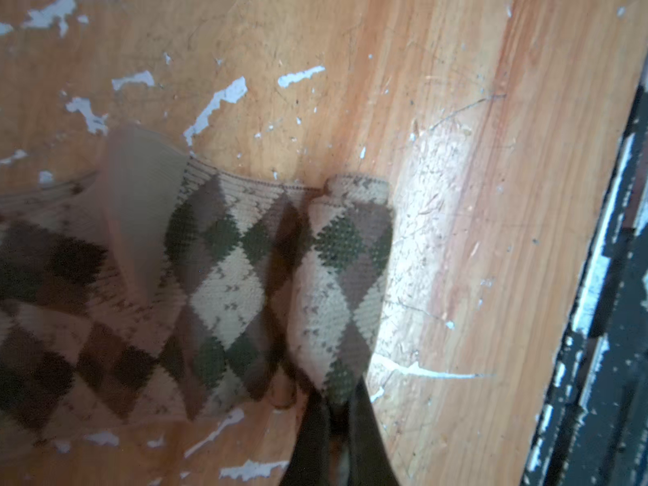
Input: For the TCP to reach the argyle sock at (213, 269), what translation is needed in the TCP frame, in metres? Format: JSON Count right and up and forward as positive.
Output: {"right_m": -0.042, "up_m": 0.033, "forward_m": 0.021}
